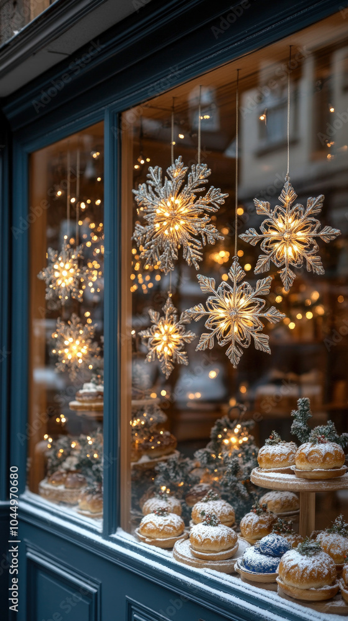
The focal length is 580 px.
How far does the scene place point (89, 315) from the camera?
316cm

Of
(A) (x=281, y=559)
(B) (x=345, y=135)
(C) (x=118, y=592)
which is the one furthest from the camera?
(B) (x=345, y=135)

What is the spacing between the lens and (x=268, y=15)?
1.99m

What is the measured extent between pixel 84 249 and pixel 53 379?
800mm

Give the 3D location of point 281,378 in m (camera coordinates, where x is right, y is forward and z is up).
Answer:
(0.66, 3.57, -0.42)

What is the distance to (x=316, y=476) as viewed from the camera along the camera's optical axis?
6.46 feet

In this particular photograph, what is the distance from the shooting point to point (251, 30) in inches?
80.7

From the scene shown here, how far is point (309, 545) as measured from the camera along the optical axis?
1.92 m

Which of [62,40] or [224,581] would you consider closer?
[224,581]

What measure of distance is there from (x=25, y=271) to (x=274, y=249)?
185 centimetres

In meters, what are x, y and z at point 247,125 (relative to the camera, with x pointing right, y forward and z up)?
(0.39, 3.11, 0.99)

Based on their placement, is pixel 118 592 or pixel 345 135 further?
pixel 345 135

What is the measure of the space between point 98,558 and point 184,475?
0.55 m

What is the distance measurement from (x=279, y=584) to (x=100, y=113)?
2.18m

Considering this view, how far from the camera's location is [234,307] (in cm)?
224

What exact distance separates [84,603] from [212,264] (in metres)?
1.88

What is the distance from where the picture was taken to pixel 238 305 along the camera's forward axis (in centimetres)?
223

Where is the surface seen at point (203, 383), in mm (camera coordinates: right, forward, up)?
(230, 4516, -568)

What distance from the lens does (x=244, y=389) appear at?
4.08 metres

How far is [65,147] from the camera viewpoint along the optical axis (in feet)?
10.8

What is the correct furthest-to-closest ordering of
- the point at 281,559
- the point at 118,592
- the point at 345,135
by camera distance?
1. the point at 345,135
2. the point at 118,592
3. the point at 281,559

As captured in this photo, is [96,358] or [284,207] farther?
[96,358]

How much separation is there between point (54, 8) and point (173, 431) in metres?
2.13
